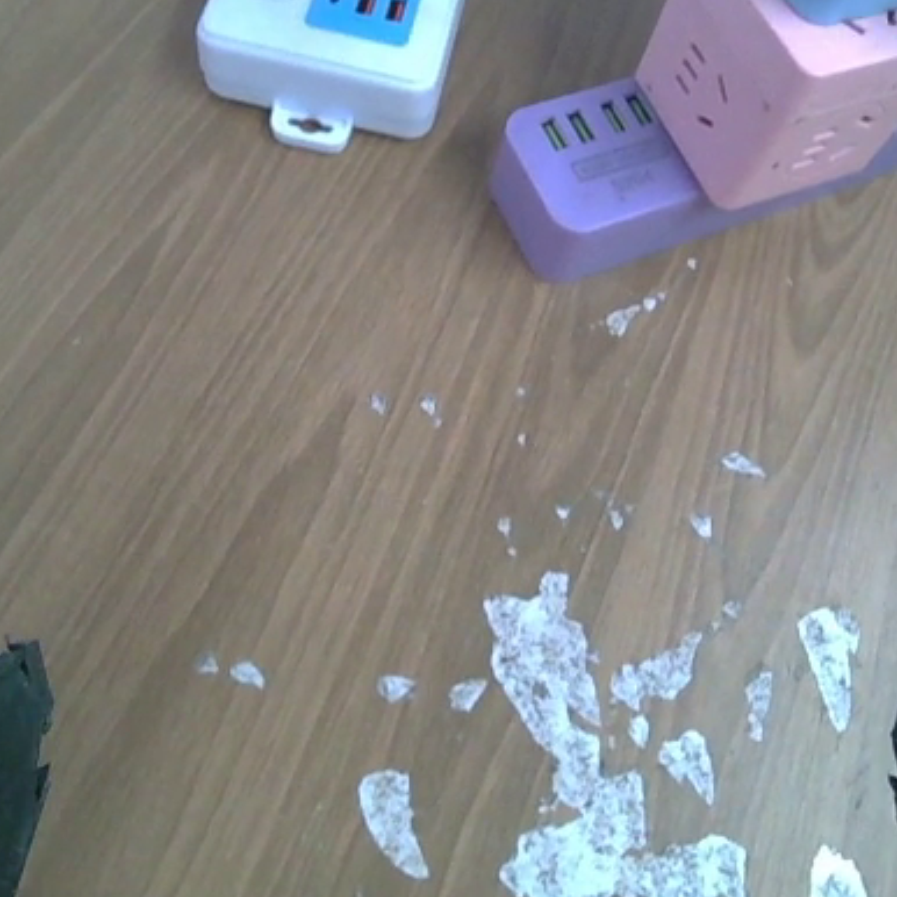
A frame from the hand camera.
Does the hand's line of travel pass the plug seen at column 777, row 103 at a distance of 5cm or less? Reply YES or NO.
NO.

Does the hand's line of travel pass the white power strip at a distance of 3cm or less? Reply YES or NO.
NO.

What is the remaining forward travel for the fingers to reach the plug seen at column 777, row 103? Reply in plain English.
Roughly 17.6cm ahead of the tips.

